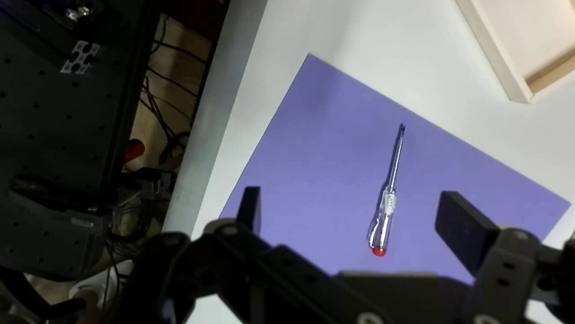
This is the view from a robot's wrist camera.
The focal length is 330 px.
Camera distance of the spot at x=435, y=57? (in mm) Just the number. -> 324
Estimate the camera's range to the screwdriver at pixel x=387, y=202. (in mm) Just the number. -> 350
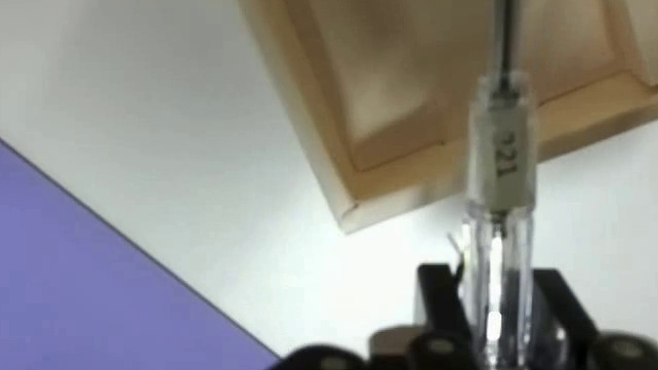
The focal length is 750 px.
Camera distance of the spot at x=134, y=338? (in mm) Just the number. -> 244
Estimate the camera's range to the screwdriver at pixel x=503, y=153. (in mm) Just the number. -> 157
